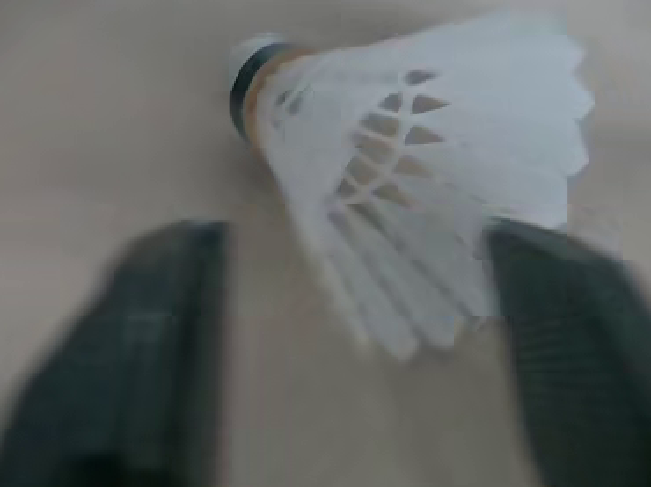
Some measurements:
1. Which one is more distant from the lens: pixel <125, 292> or the shuttlecock at pixel <407, 150>?
shuttlecock at pixel <407, 150>
2. Tell me if pixel <409, 162> is nearer to the camera than 9 cm. Write 1 for yes and 0 for no.
0
3. How distant is pixel <55, 375> from the shuttlecock at pixel <407, 150>? Answer in centimeters. Leave out the unit.
8.1
4. Give an estimate of the distance between pixel <409, 162> and pixel <437, 74>. Answer in centimeters. Leave out the unit.
2.1
5. Give the depth of pixel <322, 231> relative to the camera. Answer in centimeters. Leave out the unit.
12.8
